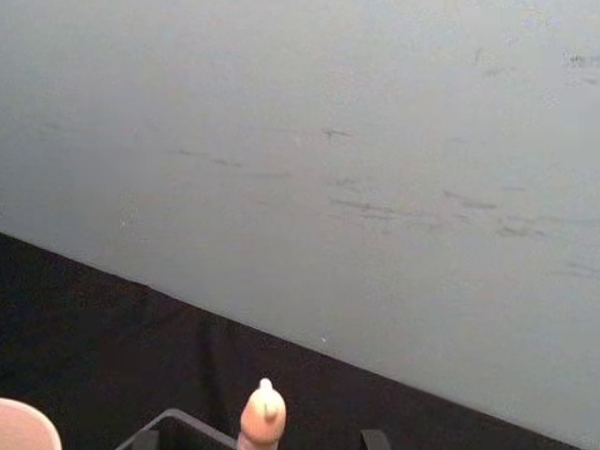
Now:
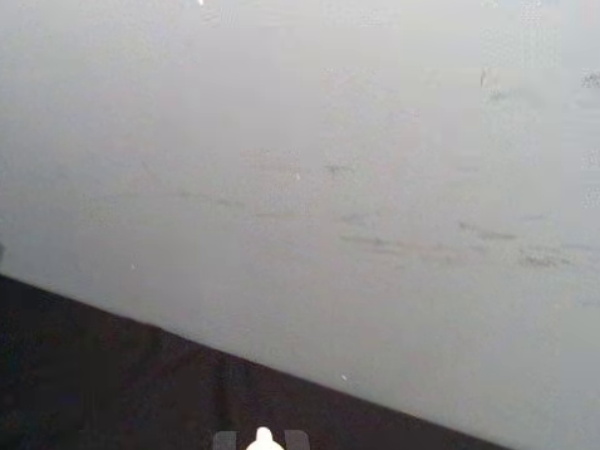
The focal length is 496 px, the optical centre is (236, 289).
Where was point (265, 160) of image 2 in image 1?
[266, 122]
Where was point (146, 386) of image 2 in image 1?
[131, 336]
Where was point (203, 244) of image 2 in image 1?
[197, 203]
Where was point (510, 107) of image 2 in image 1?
[501, 83]
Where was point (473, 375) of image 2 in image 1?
[446, 339]
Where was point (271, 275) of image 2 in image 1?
[262, 237]
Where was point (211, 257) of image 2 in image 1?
[204, 216]
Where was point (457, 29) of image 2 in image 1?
[460, 5]
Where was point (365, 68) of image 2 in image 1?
[370, 37]
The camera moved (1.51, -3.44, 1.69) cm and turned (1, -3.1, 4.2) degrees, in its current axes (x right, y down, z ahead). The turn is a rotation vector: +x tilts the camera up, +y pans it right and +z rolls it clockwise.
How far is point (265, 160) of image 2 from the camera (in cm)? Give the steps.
In image 1: (266, 122)
Lens distortion: small
Without the rotation = (266, 122) rotated by (-1, 3.1, -4.2) degrees = (281, 128)
Shift in y = 128 - 160 = -32 px
Pixels from centre = 128 - 289 = -161 px
Depth = (focal length * move down - pixels from centre * move ahead) / shift = (496 * (-3.44) - (-161) * 1.69) / (-32) = (-1706.24 - (-272.09)) / (-32) = -1434.15 / (-32) = 44.8 cm
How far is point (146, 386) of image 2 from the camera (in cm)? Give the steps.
In image 1: (131, 336)
Lens distortion: small
Without the rotation = (131, 336) rotated by (-1, 3.1, -4.2) degrees = (163, 351)
Shift in y = 351 - 386 = -35 px
Pixels from centre = 351 - 289 = 62 px
Depth = (focal length * move down - pixels from centre * move ahead) / shift = (496 * (-3.44) - 62 * 1.69) / (-35) = (-1706.24 - 104.78) / (-35) = -1811.02 / (-35) = 51.7 cm
